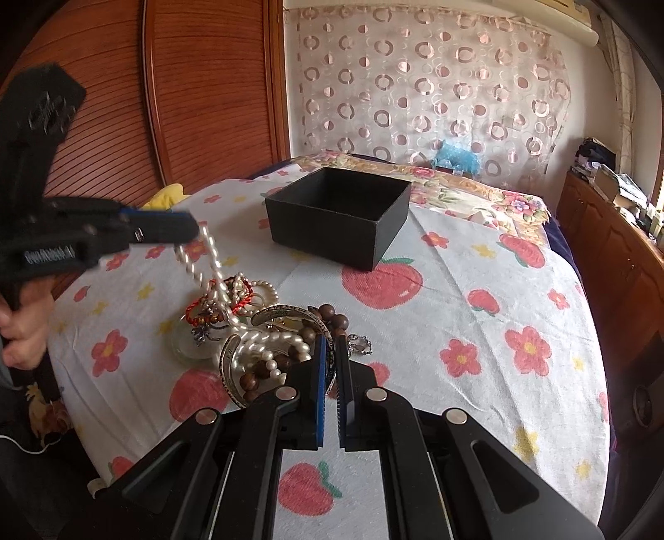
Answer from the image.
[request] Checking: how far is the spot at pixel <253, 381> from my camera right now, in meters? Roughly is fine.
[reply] ~0.14 meters.
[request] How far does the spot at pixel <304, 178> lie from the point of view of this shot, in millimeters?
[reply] ~301 millimeters.
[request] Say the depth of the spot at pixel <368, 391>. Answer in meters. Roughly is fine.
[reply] ~0.08 meters.
